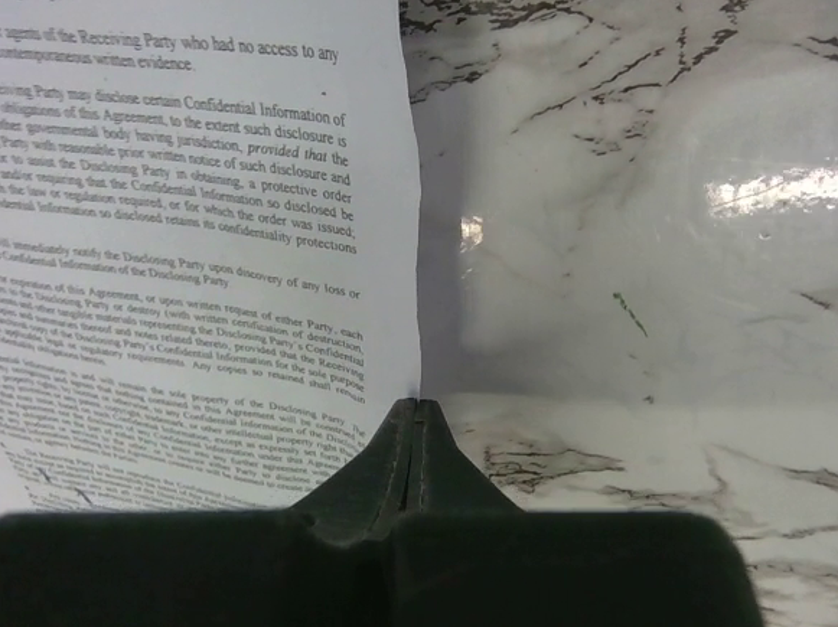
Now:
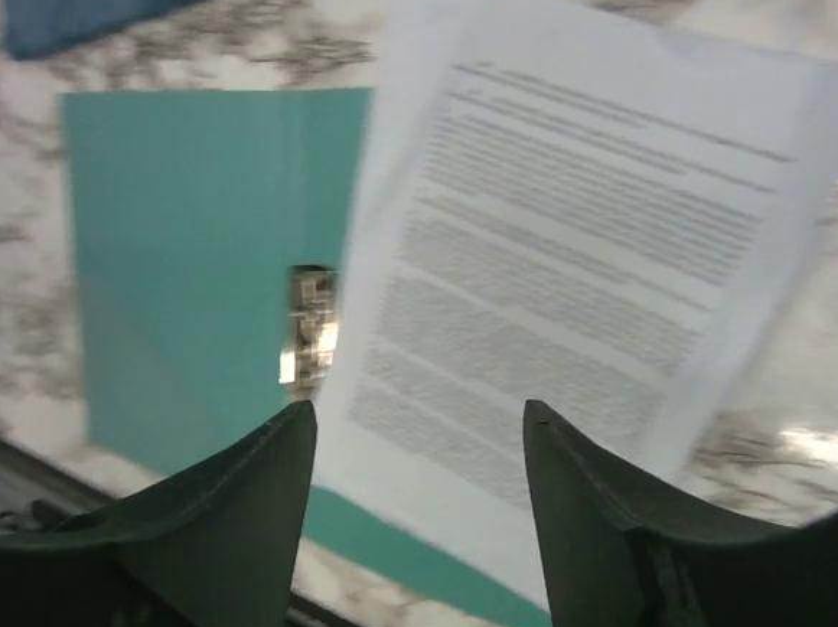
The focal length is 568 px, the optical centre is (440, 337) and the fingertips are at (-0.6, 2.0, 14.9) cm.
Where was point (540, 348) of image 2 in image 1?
[179, 406]
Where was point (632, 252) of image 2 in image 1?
[207, 232]
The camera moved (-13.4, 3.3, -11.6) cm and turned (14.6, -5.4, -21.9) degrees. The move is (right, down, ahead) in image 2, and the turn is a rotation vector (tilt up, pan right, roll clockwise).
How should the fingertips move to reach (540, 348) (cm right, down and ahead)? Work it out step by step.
Match in image 1: (179, 406)
Lens distortion: small
Corrected for the turn = (179, 406) rotated by (-14.6, 5.4, 21.9) degrees = (197, 455)
Disparity in x = 197 - 540 = -343 px
Pixels from centre = 197 - 440 = -243 px
Depth = (focal length * move right - pixels from centre * move ahead) / disparity = (568 * (-13.4) - (-243) * (-11.6)) / (-343) = (-7611.2 - 2818.8) / (-343) = -10430 / (-343) = 30.4 cm
Right of the camera = (x - centre x) * depth / focal length = (540 - 440) * 30.4 / 568 = 5.4 cm
Down from the camera = (y - centre y) * depth / focal length = (348 - 337) * 30.4 / 568 = 0.6 cm
From the fingertips = (right, down, depth) - fingertips = (5.4, 0.6, 30.4) - (-0.6, 2.0, 14.9) = (6.0, -1.4, 15.5) cm
Would closing now pinch that exact spot? no
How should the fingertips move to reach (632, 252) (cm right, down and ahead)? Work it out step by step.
Match in image 1: (207, 232)
Lens distortion: small
Corrected for the turn = (207, 232) rotated by (-14.6, 5.4, 21.9) degrees = (298, 311)
Disparity in x = 298 - 632 = -334 px
Pixels from centre = 298 - 440 = -142 px
Depth = (focal length * move right - pixels from centre * move ahead) / disparity = (568 * (-13.4) - (-142) * (-11.6)) / (-334) = (-7611.2 - 1647.2) / (-334) = -9258.4 / (-334) = 27.7 cm
Right of the camera = (x - centre x) * depth / focal length = (632 - 440) * 27.7 / 568 = 9.4 cm
Down from the camera = (y - centre y) * depth / focal length = (252 - 337) * 27.7 / 568 = -4.1 cm
From the fingertips = (right, down, depth) - fingertips = (9.4, -4.1, 27.7) - (-0.6, 2.0, 14.9) = (10.0, -6.1, 12.8) cm
Would closing now pinch that exact spot? no
